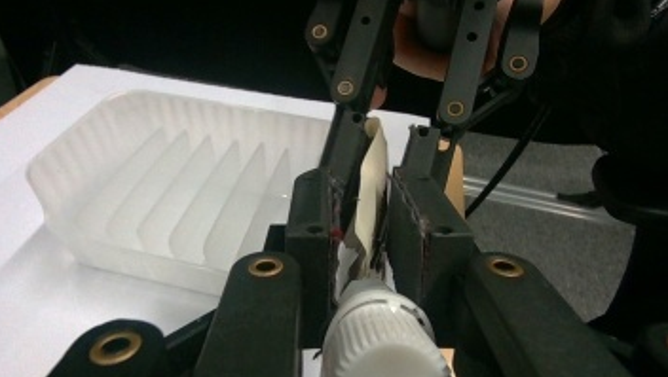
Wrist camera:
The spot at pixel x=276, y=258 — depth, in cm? Around 7.5 centimetres
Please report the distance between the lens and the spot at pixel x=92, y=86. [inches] Around 20.8 inches
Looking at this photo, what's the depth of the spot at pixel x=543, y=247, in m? Around 1.208 metres
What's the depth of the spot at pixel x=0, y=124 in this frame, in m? Around 0.461 metres
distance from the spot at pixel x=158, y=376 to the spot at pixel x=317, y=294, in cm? Around 3.3 centimetres
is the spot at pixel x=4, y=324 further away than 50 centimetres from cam No
